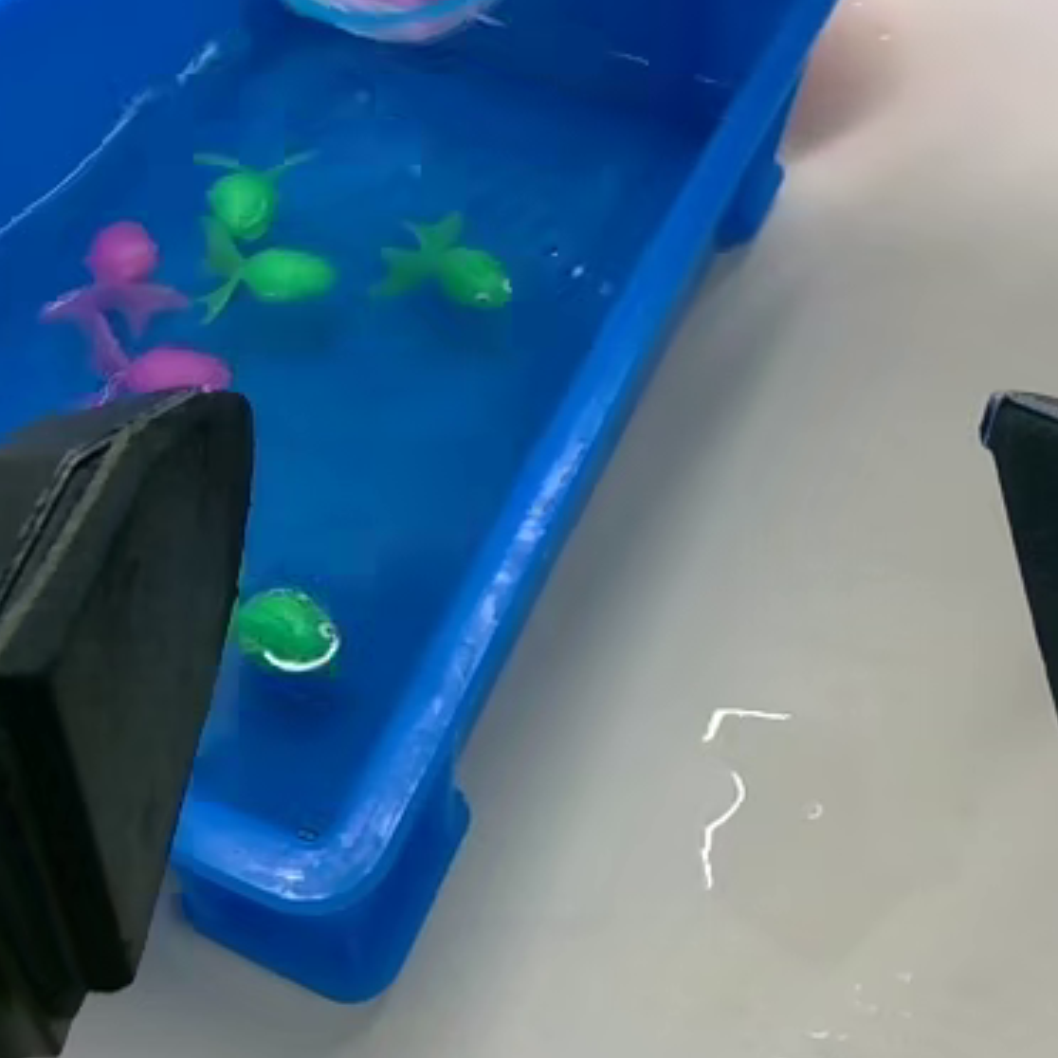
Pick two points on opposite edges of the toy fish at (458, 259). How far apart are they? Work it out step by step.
Real size ~ 3.3 cm
Endpoints: (384, 250), (499, 264)
Size in pixels = sqrt((499 - 384)**2 + (264 - 250)**2) = 116 px
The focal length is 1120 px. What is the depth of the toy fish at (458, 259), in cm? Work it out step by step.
Distance from the camera = focal length * real size / size in pixels = 1120 * 3.3 / 116 = 31.9 cm
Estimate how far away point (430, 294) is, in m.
0.32
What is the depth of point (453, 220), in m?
0.34
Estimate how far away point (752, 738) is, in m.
0.25
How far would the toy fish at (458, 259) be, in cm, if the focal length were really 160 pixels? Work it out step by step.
Distance from the camera = focal length * real size / size in pixels = 160 * 3.3 / 116 = 4.6 cm
